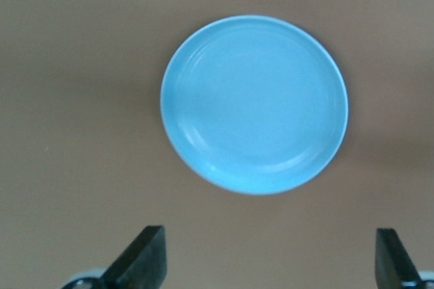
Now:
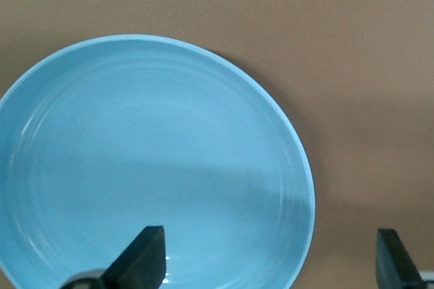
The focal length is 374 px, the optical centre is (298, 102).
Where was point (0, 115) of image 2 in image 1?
[174, 59]
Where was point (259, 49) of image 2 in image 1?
[317, 23]
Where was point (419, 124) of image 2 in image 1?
[409, 69]
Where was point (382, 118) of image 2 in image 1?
[388, 65]
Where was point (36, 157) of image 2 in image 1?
[187, 84]
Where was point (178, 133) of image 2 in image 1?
[268, 71]
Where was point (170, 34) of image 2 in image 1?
[266, 13]
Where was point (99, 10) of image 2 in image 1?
out of view
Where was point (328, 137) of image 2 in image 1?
[355, 75]
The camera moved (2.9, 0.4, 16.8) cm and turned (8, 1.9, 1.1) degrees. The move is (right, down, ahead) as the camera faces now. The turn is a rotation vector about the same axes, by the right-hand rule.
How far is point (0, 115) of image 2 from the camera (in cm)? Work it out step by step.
Match in image 1: (174, 59)
Lens distortion: too large to triangulate
Depth ≈ 20.7 cm
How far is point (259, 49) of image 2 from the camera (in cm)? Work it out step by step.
Match in image 1: (317, 23)
Lens distortion: small
Corrected for the turn = (317, 23) rotated by (-8, -1.9, -1.1) degrees = (303, 76)
Shift in x = 303 − 259 = 44 px
Pixels from centre = 303 − 298 = 5 px
Depth = (focal length × move right − pixels from centre × move ahead) / shift = (374 × 2.9 − 5 × 16.8) / 44 = (1084.6 − 84) / 44 = 1000.6 / 44 = 22.7 cm
